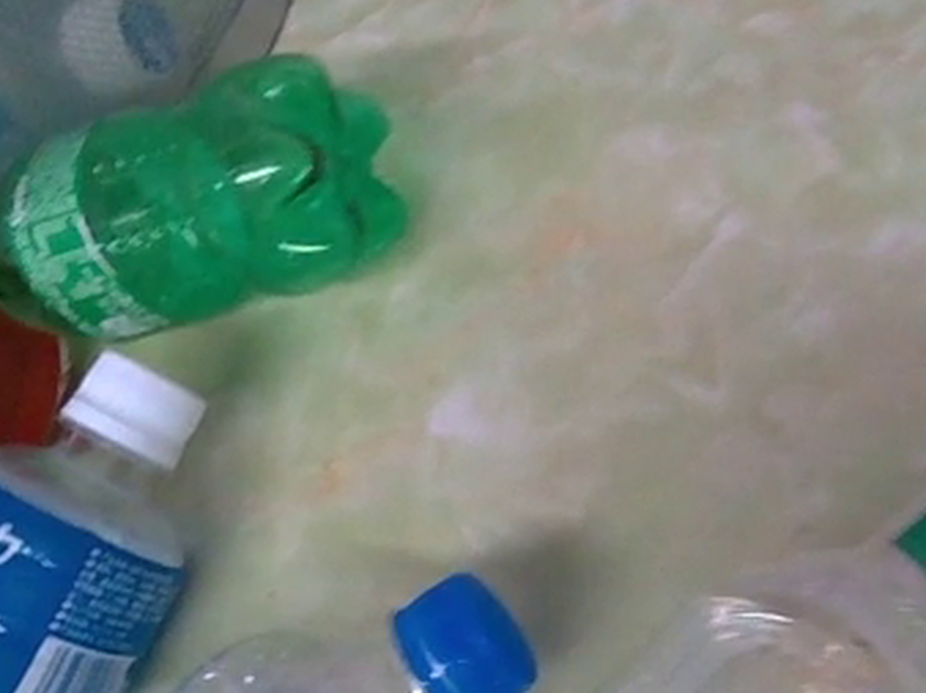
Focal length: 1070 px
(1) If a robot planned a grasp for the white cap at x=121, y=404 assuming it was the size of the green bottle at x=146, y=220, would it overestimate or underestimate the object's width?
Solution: overestimate
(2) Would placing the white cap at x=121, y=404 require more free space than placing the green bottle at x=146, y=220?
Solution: no
